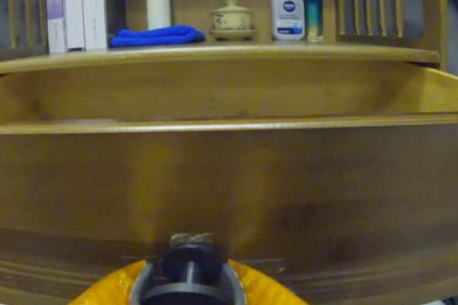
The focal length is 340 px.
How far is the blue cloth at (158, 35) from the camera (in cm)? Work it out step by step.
Physical span: about 14.3 cm
Edges: (110, 38), (203, 33)
Span in pixels = sqrt((203 - 110)^2 + (38 - 33)^2) = 93 px
Depth = focal length * physical span / span in pixels = 340 * 14.3 / 93 = 52.3 cm
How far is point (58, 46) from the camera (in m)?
0.504
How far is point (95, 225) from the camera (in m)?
0.141
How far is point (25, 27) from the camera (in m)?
0.461
